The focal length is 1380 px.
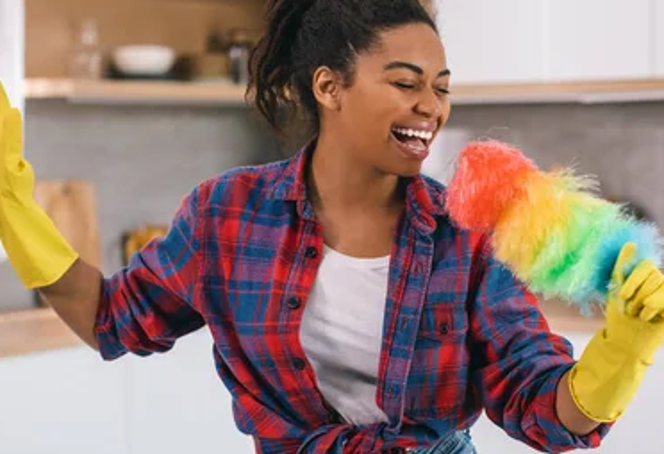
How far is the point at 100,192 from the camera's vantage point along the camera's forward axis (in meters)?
4.08

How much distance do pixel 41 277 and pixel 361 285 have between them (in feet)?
1.31

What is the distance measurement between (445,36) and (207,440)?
127 cm

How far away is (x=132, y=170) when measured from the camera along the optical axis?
13.7ft

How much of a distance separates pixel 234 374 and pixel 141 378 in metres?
1.67

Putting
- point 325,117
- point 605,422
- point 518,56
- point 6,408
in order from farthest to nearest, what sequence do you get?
point 518,56
point 6,408
point 325,117
point 605,422

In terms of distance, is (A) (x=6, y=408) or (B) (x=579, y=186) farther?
(A) (x=6, y=408)

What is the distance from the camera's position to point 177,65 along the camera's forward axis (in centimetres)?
420

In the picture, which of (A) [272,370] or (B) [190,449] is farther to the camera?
(B) [190,449]

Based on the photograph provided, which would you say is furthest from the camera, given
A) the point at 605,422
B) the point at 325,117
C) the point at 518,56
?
the point at 518,56

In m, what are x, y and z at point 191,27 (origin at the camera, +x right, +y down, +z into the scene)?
(-0.44, -0.63, 4.34)

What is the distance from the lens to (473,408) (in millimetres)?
1696

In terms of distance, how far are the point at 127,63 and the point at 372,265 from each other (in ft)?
7.72

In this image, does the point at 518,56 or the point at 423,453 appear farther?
the point at 518,56

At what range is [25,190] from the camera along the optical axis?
5.74 ft

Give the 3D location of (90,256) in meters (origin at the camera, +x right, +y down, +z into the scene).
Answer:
(-0.67, 0.08, 3.86)

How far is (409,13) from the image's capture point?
1673mm

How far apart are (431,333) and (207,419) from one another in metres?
1.99

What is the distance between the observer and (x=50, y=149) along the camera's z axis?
391 cm

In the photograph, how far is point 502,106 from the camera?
13.9 ft

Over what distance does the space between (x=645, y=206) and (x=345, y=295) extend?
97.0 inches

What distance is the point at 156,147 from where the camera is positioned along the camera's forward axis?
168 inches

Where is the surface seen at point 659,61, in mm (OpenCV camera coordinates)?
(842, -425, 3500)
